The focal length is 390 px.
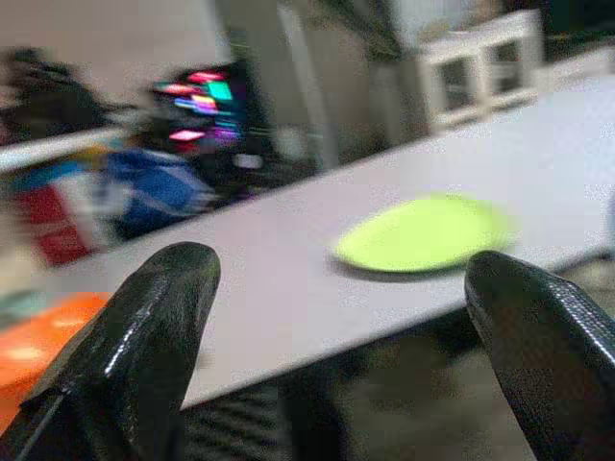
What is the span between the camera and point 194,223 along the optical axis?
38.70 inches

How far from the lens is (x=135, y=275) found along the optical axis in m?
0.08

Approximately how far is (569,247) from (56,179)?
1.12m

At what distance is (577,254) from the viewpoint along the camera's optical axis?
0.39 m

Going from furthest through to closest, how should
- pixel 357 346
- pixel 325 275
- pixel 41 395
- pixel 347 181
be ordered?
pixel 347 181
pixel 325 275
pixel 357 346
pixel 41 395

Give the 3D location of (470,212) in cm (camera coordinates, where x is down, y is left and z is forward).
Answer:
(-2.2, -21.7, 54.4)

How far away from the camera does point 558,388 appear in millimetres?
67

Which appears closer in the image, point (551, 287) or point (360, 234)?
point (551, 287)

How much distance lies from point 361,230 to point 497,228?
0.623 ft

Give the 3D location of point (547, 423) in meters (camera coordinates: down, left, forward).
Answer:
(0.035, -0.042, 0.070)

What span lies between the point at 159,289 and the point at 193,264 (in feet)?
0.05

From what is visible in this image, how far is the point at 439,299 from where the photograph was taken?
39.6 cm

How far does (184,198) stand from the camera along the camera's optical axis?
1.13 m

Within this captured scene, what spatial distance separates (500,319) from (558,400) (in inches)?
0.80

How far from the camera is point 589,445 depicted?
6.1cm

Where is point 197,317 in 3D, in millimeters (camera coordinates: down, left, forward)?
(20, 26, 87)

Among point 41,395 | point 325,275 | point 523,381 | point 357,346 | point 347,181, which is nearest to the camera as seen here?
point 41,395

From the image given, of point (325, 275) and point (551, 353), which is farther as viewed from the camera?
point (325, 275)

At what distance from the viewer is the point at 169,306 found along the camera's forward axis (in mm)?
72

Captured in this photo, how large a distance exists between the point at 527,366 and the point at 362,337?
1.034 feet

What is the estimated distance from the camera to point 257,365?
1.287 feet

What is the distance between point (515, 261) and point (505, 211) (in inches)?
19.32

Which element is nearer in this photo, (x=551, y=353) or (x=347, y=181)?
(x=551, y=353)
